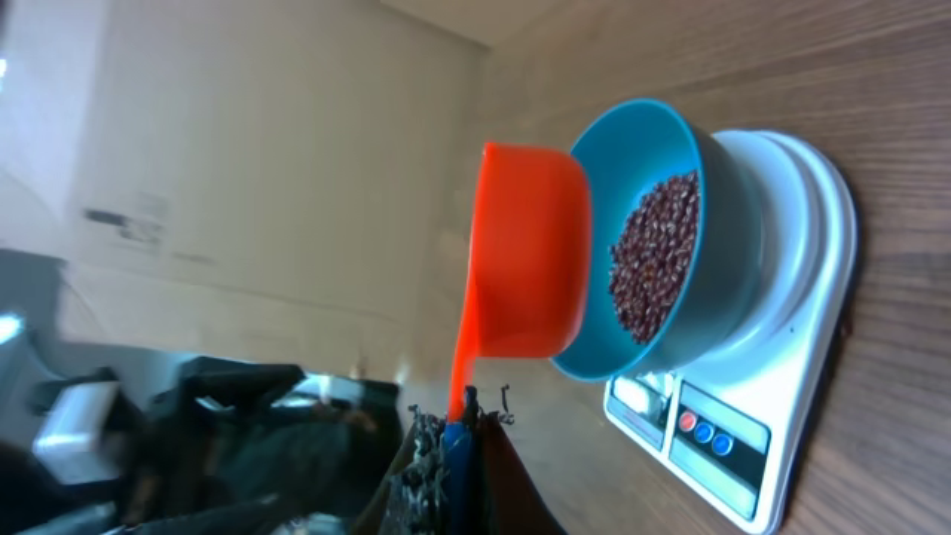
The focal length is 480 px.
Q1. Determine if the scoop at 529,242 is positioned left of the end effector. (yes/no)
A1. No

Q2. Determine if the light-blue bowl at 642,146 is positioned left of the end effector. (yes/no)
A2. No

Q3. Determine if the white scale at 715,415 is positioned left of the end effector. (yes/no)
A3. No

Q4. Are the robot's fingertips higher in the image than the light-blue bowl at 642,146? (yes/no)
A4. No

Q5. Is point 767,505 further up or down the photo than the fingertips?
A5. Down

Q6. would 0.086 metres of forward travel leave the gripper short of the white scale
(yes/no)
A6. Yes

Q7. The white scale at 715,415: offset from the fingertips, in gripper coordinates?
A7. 0.143 metres to the right, 0.127 metres down, 0.150 metres forward

